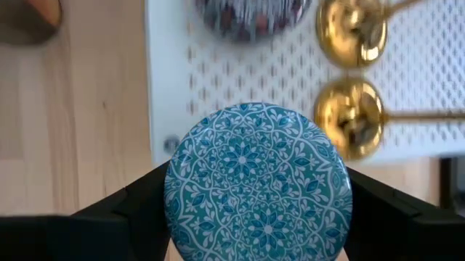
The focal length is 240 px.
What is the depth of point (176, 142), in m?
0.137
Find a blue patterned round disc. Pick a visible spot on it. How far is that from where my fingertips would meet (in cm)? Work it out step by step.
Where the fingertips would meet: pixel (254, 169), depth ≈ 10.9 cm
Blue patterned round disc: pixel (259, 192), depth ≈ 7.4 cm
Forward = object depth - fingertip depth = 7.4 - 10.9 = -3.5 cm
Right of the fingertips ≈ -0.2 cm
Down from the fingertips ≈ 0.1 cm
Distance = sqrt(forward^2 + right^2 + down^2) = sqrt((-3.5)^2 + (-0.2)^2 + 0.1^2) = 3.5 cm
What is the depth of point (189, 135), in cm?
8.0
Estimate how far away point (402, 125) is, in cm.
20.2
